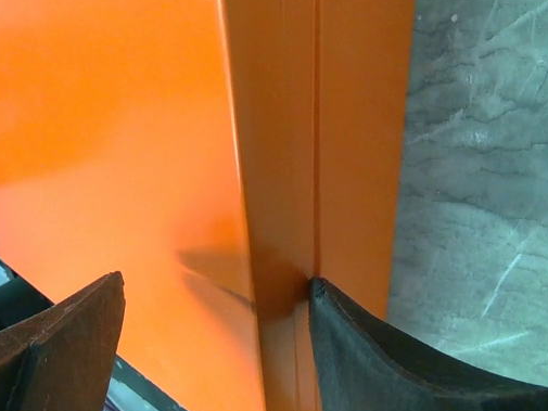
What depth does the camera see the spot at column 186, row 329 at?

Around 161 mm

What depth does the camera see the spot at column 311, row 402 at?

Around 165 mm

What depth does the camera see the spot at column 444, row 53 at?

Around 149 mm

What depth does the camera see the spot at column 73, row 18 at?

Around 134 mm

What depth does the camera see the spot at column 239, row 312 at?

Around 135 mm

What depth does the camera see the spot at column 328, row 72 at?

Around 125 mm

